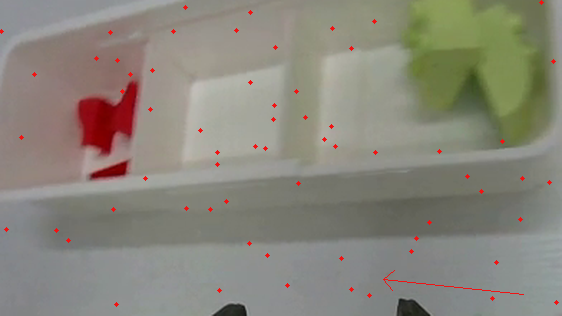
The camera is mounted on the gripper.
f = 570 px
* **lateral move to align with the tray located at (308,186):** Left 0.3 in
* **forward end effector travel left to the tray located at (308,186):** 3.5 in
